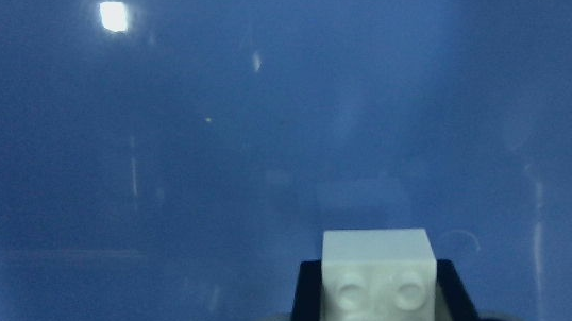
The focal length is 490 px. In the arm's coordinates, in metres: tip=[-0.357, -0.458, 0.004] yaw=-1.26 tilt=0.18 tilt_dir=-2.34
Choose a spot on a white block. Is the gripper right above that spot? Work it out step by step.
White block: pixel (377, 271)
Spot straight below the gripper: (374, 291)
Error right in the picture: about -0.002 m
Error up in the picture: about 0.020 m
Picture right, in the arm's axes = (cos(yaw), sin(yaw)) = (cos(-1.26), sin(-1.26)) = (0.306, -0.952)
Picture up, in the arm's axes = (-sin(yaw), cos(yaw)) = (0.952, 0.306)
Move = error right * picture right + error up * picture up = -0.002 * (0.306, -0.952) + 0.020 * (0.952, 0.306) = (0.018, 0.008) m
Goal = tip + move = (-0.357, -0.458) + (0.018, 0.008) = (-0.339, -0.450) m
Length of the move = sqrt(0.018^2 + 0.008^2) = 0.01970 m
Lined up (within 0.02 m)? 0.01970 < 0.02, so yes
